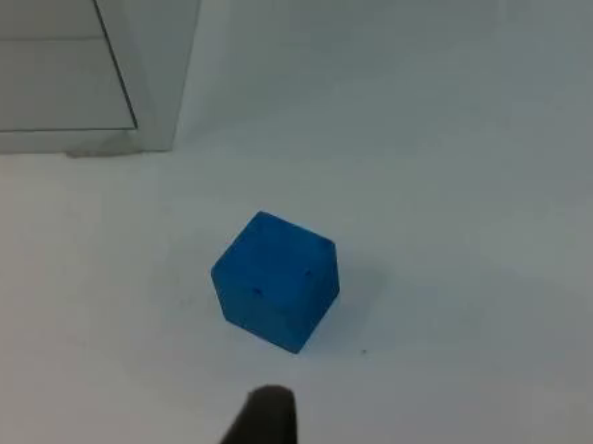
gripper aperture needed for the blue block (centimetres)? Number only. 6.7
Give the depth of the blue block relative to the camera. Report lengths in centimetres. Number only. 42.0
